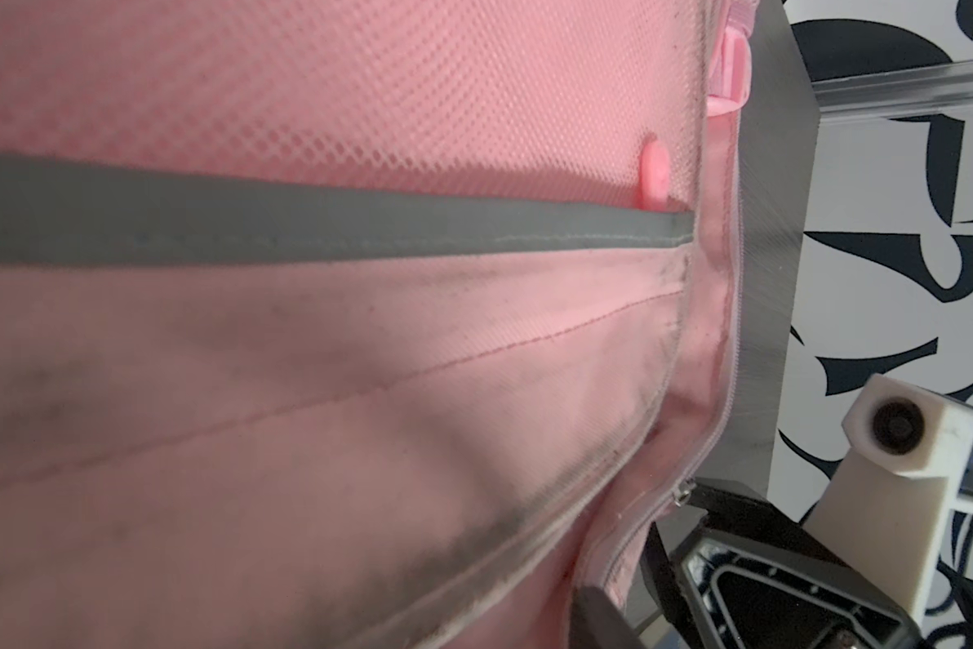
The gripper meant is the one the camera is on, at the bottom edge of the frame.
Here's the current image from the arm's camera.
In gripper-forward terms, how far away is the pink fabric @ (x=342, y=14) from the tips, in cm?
1.4
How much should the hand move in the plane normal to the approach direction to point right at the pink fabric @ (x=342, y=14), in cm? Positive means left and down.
1.1, -8.8
